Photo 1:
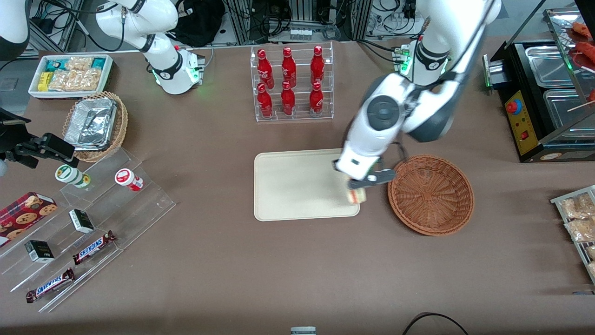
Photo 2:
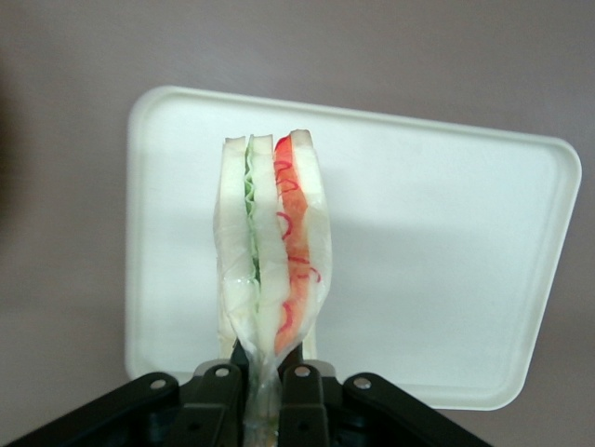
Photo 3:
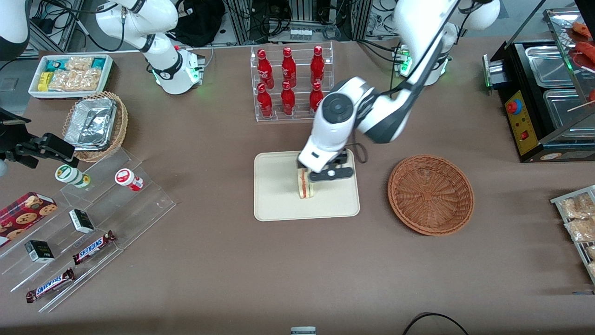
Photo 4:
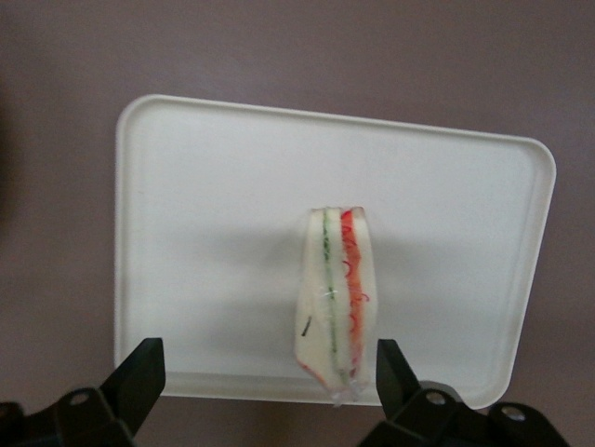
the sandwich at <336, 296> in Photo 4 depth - 28.6 cm.
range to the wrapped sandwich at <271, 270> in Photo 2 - 14.1 cm.
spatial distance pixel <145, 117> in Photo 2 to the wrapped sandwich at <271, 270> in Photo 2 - 21.3 cm.
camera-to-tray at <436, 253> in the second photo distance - 33.8 cm.
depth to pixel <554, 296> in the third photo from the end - 35.9 cm.
